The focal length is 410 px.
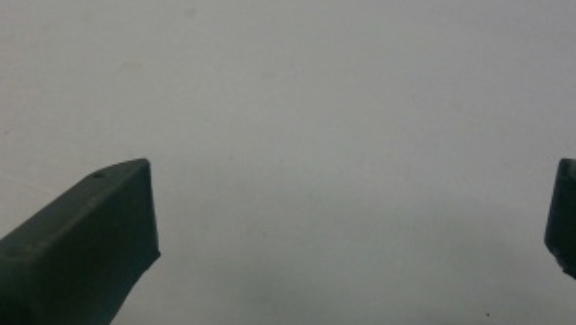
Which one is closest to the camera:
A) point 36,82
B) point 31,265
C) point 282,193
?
point 31,265

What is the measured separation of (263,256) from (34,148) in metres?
0.096

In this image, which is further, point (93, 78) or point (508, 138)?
point (93, 78)

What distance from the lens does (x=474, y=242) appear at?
0.430 feet

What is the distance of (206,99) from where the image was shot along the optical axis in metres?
0.169

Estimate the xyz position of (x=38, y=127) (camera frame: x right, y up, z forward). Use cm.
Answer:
(-9.5, 1.4, 16.1)

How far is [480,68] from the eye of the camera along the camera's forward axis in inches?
7.04

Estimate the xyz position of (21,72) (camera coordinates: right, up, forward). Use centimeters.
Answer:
(-11.5, 3.9, 18.1)

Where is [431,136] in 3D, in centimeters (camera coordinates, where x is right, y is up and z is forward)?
(5.6, 1.0, 15.7)

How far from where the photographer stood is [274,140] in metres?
0.156

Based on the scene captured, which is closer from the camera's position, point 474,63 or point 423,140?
point 423,140

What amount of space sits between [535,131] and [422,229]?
0.227ft

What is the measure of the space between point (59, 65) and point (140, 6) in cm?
5.2

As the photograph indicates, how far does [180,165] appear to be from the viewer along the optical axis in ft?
0.492

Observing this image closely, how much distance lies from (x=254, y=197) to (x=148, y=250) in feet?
0.187

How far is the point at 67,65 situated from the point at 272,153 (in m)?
0.104

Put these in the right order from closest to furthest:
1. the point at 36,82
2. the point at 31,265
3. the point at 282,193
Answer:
the point at 31,265
the point at 282,193
the point at 36,82

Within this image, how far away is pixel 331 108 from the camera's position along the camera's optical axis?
0.543 ft

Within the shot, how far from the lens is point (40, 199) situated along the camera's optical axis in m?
0.142

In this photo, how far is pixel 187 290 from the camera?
0.124m

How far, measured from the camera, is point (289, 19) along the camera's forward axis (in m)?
0.201

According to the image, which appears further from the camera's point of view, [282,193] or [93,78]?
[93,78]

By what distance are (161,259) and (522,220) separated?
4.69 inches
